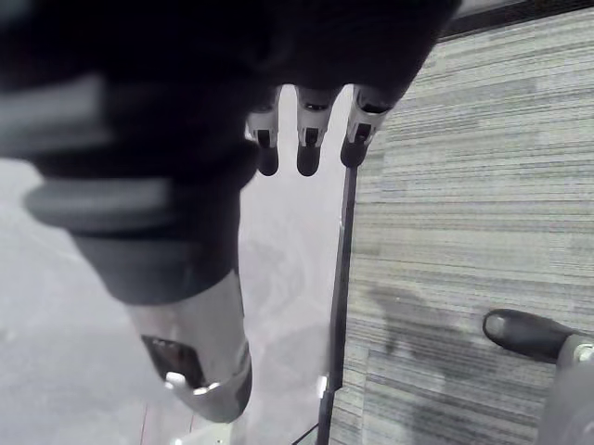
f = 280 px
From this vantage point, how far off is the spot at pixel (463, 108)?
Roughly 59.0 cm.
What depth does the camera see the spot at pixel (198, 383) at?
Roughly 7.1 cm.
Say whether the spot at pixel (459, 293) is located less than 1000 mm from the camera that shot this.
Yes
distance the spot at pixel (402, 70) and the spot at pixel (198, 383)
Looks like 9.8 cm.
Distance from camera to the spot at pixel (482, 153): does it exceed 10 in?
Yes
